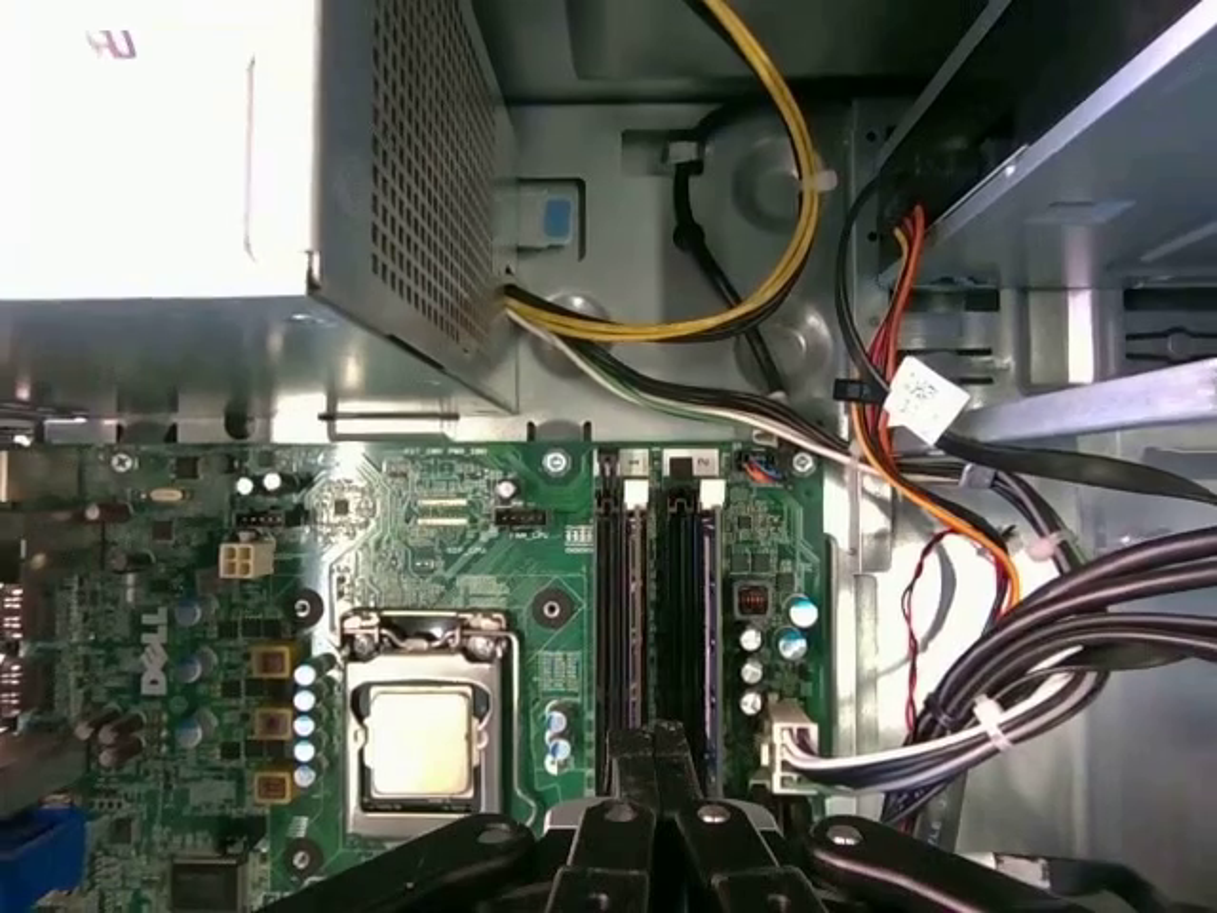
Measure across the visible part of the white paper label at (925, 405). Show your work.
Physical size ≈ 1.3 cm
Endpoints: (891, 383), (950, 422)
Size in pixels = √((950 - 891)² + (422 - 383)²) = 71 px
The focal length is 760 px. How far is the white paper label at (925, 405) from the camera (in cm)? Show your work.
Distance = focal length × physical size / size in pixels = 760 × 1.3 / 71 = 13.9 cm
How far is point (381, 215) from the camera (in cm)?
10.7
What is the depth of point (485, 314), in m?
0.187
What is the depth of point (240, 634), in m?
0.225
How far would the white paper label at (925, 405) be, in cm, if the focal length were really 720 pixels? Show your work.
Distance = focal length × physical size / size in pixels = 720 × 1.3 / 71 = 13.2 cm
